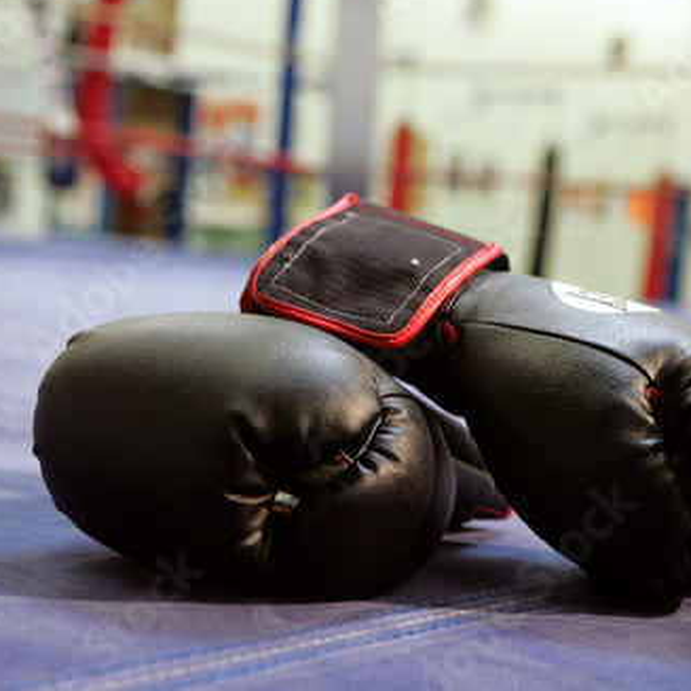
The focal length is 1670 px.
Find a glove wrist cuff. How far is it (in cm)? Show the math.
Location: (366, 273)
Edges: (248, 282), (506, 260)
Size in the image = sqrt((506 - 248)^2 + (282 - 260)^2) = 259 px
Actual size ≈ 13.9 cm
Depth = focal length * actual size / size in the image = 1670 * 13.9 / 259 = 89.6 cm
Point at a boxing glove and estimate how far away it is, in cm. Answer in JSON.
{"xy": [554, 396], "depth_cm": 82.3}
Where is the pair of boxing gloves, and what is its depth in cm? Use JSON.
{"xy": [389, 455], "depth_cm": 80.0}
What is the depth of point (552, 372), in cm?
82.6
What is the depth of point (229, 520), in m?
0.780
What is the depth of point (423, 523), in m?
0.818
